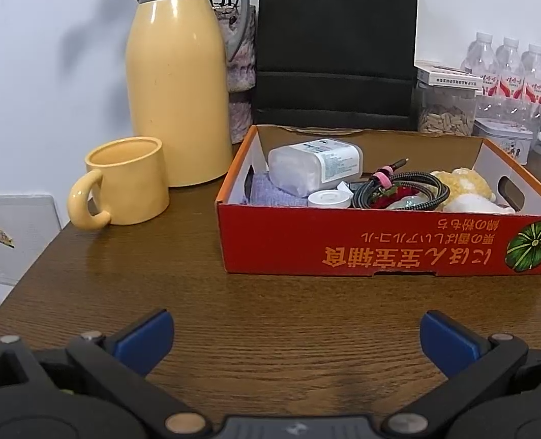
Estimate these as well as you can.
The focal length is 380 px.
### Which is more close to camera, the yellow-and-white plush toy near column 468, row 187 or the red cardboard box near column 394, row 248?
the red cardboard box

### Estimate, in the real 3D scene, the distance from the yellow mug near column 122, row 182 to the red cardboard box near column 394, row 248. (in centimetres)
approximately 28.8 centimetres

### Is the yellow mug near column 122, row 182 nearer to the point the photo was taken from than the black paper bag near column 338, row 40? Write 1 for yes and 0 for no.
1

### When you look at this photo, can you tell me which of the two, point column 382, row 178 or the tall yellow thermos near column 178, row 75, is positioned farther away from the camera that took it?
the tall yellow thermos near column 178, row 75

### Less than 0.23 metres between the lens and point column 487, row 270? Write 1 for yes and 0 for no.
0

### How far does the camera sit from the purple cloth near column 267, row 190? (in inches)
approximately 16.0 inches

